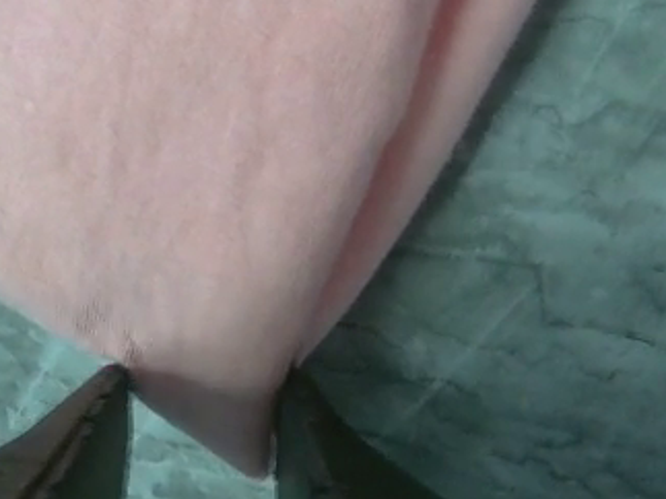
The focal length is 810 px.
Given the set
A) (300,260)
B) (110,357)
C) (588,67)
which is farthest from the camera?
(110,357)

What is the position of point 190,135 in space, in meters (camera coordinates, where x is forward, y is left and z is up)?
(0.127, 0.022, 0.018)

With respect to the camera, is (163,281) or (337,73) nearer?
(337,73)

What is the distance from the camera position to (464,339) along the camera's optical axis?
129mm

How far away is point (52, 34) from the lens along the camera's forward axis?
5.24 inches

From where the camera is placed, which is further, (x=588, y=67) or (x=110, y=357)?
(x=110, y=357)

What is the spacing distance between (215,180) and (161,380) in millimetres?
43

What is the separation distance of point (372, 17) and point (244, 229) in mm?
38

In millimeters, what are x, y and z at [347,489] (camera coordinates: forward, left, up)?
(89, -1, -26)

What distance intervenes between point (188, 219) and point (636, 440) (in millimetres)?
75

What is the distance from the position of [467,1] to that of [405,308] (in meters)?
0.049

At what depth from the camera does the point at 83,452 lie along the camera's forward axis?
9.9 cm

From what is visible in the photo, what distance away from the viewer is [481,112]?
0.376 ft

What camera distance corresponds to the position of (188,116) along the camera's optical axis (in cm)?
12.6

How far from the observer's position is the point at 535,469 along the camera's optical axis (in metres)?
0.130

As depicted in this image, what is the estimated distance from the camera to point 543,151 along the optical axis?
11.2 centimetres

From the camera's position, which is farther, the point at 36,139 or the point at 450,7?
the point at 36,139

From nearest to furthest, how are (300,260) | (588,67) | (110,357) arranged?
1. (588,67)
2. (300,260)
3. (110,357)

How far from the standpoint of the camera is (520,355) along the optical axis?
0.409 feet

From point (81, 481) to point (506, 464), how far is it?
0.069m

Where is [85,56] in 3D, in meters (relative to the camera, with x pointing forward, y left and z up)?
(0.131, 0.041, 0.032)

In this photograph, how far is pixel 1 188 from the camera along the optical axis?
0.154 meters

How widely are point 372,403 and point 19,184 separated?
7.8 centimetres
